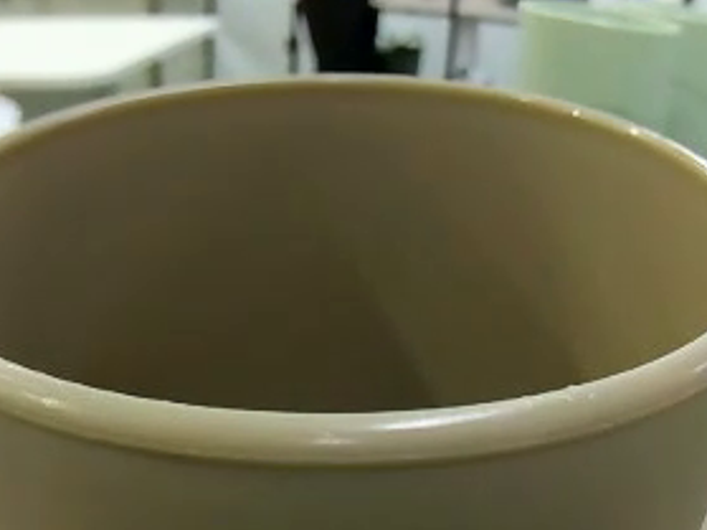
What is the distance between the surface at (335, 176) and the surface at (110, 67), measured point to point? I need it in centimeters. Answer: 114.5 cm.
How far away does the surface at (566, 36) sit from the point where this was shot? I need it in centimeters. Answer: 44.3 cm.
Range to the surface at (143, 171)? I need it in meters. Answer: 0.110 m.
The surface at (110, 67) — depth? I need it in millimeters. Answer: 1190 mm.
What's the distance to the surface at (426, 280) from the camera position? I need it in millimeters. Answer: 124 mm.
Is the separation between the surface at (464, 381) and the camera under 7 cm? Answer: Nope.
